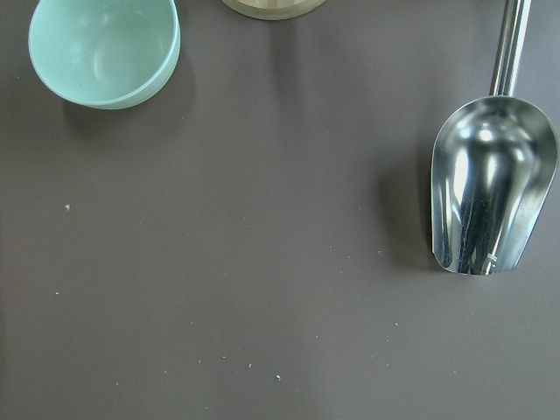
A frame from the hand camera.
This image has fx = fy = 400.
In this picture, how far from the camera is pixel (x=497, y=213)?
Seen from the camera, pixel (x=497, y=213) lies at a depth of 33.6 cm.
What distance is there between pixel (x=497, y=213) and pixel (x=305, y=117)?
The actual distance between pixel (x=497, y=213) and pixel (x=305, y=117) is close to 18.7 cm.
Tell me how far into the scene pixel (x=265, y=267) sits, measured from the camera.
In camera coordinates, pixel (x=265, y=267) has a depth of 36.9 cm.
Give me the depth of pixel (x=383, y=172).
The picture puts pixel (x=383, y=172) at a depth of 37.0 cm.
